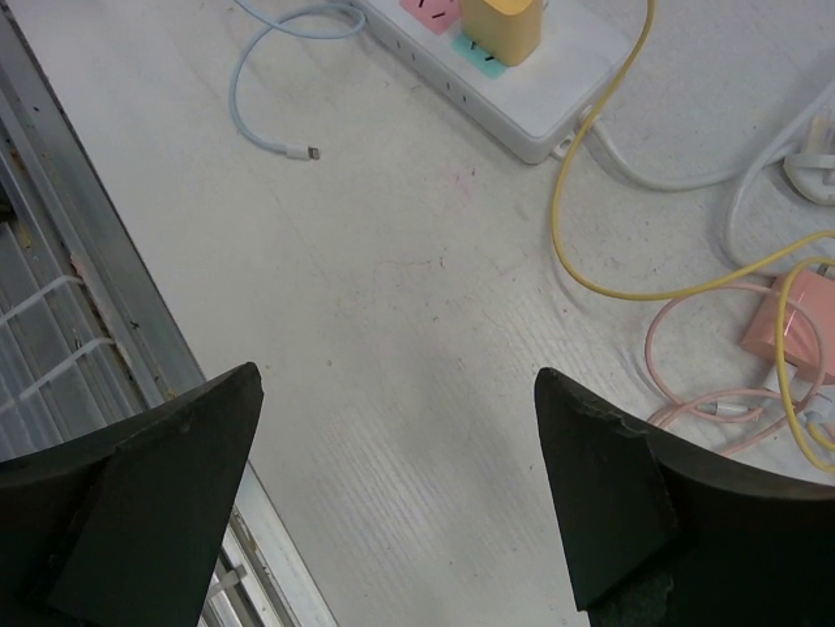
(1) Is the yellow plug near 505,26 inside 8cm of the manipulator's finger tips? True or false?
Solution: false
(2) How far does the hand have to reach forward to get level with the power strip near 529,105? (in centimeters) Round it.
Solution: approx. 18cm
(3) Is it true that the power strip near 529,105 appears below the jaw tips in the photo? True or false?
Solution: false
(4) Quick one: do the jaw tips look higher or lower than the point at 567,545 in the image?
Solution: higher
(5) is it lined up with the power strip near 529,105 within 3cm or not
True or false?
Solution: false
